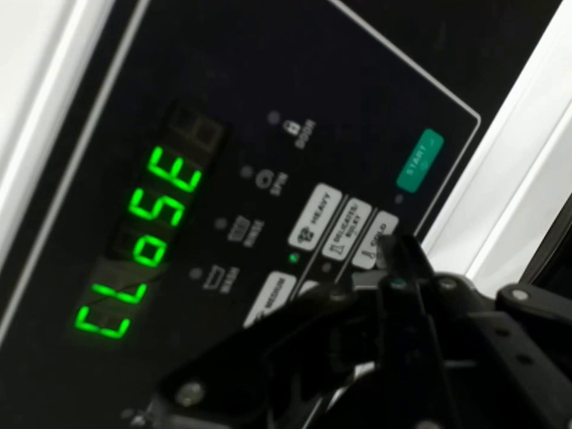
- If the display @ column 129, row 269 and the green button @ column 428, row 146 traded places, would the green button @ column 428, row 146 end up to the right or left of the display?
- left
- Which side edge of the image does the display fail to be nearer to than the green button @ column 428, row 146, right or left?
- right
